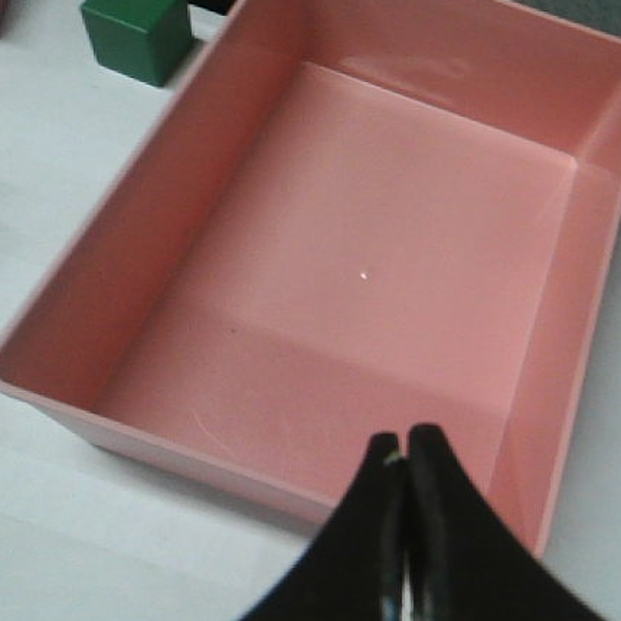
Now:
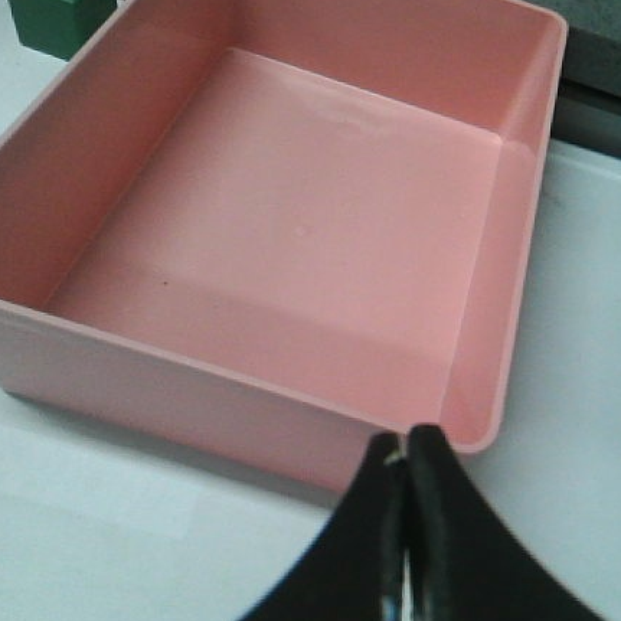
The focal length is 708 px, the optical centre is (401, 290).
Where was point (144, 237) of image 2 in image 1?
[216, 279]
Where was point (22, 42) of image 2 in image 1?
[99, 63]
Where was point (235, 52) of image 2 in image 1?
[309, 66]
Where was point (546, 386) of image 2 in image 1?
[602, 446]
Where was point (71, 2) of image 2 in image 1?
[146, 31]
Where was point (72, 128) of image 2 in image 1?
[147, 195]
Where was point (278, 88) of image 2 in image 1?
[350, 107]
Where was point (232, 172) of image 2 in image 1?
[301, 205]
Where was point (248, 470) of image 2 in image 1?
[307, 527]
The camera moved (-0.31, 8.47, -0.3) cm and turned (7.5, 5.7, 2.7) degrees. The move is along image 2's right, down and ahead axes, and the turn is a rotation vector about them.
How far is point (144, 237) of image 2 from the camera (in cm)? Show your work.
Same point in image 1: (216, 279)
Lens distortion: small
Corrected for the turn = (216, 279) rotated by (-7.5, -5.7, -2.7) degrees = (139, 384)
Parallax in y = 384 - 237 = 147 px
Pixels from centre = 384 - 290 = 94 px
Depth = (focal length * move down - pixels from centre * move ahead) / parallax = (708 * 8.47 - 94 * (-0.3)) / 147 = (5996.76 - (-28.2)) / 147 = 6024.96 / 147 = 41.0 cm
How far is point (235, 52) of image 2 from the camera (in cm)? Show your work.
Same point in image 1: (309, 66)
Lens distortion: small
Corrected for the turn = (309, 66) rotated by (-7.5, -5.7, -2.7) degrees = (232, 167)
Parallax in y = 167 - 52 = 115 px
Pixels from centre = 167 - 290 = -123 px
Depth = (focal length * move down - pixels from centre * move ahead) / parallax = (708 * 8.47 - (-123) * (-0.3)) / 115 = (5996.76 - 36.9) / 115 = 5959.86 / 115 = 51.8 cm
